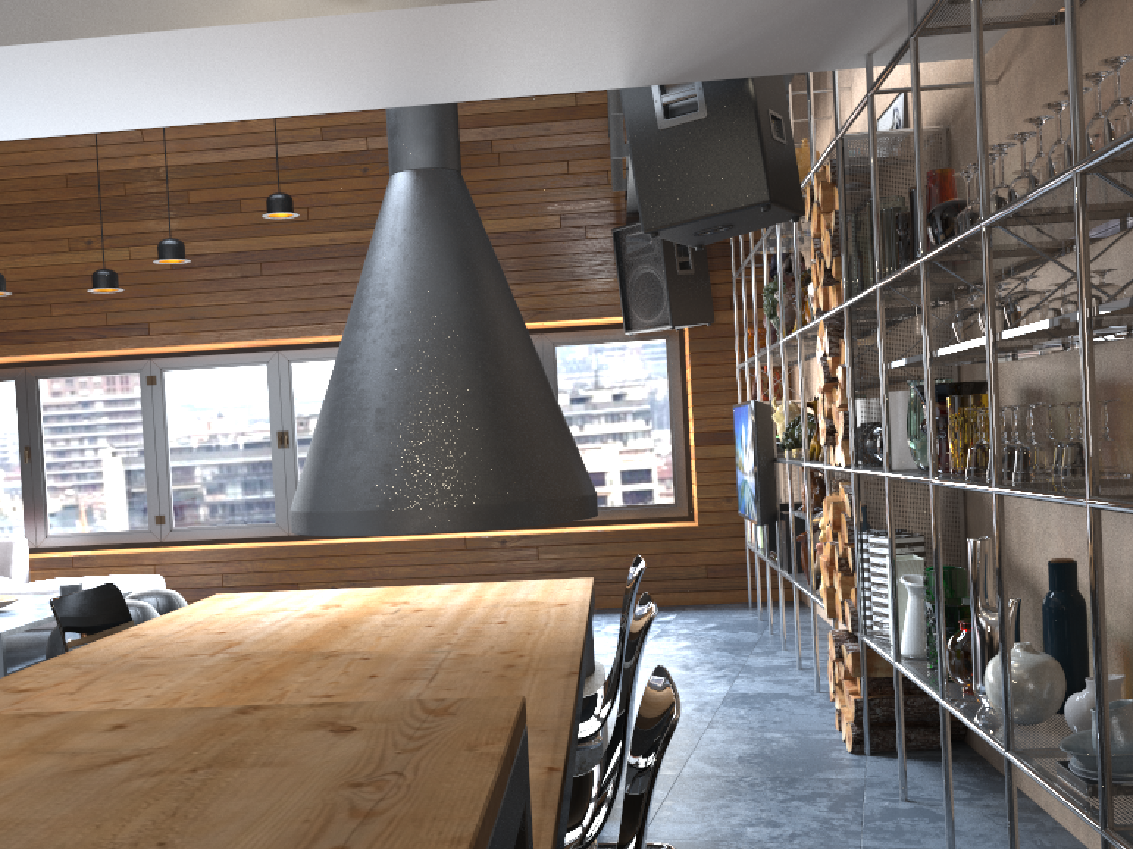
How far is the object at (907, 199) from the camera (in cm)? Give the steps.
Edges: (812, 184), (915, 201)
Real span ~ 36.8 cm
Span in pixels = sqrt((915 - 812)**2 + (201 - 184)**2) = 104 px
Focal length ~ 1300 px
Distance from the camera = focal length * real span / span in pixels = 1300 * 36.8 / 104 = 460.0 cm
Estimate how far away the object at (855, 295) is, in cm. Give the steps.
Edges: (825, 299), (881, 290)
Real span ~ 20.0 cm
Span in pixels = sqrt((881 - 825)**2 + (299 - 290)**2) = 57 px
Distance from the camera = focal length * real span / span in pixels = 1300 * 20.0 / 57 = 456.1 cm
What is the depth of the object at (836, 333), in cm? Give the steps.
Edges: (818, 351), (914, 350)
Real span ~ 34.2 cm
Span in pixels = sqrt((914 - 818)**2 + (351 - 350)**2) = 96 px
Distance from the camera = focal length * real span / span in pixels = 1300 * 34.2 / 96 = 463.1 cm
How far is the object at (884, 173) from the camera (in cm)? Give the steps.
Edges: (823, 163), (910, 175)
Real span ~ 30.3 cm
Span in pixels = sqrt((910 - 823)**2 + (175 - 163)**2) = 88 px
Distance from the camera = focal length * real span / span in pixels = 1300 * 30.3 / 88 = 447.6 cm
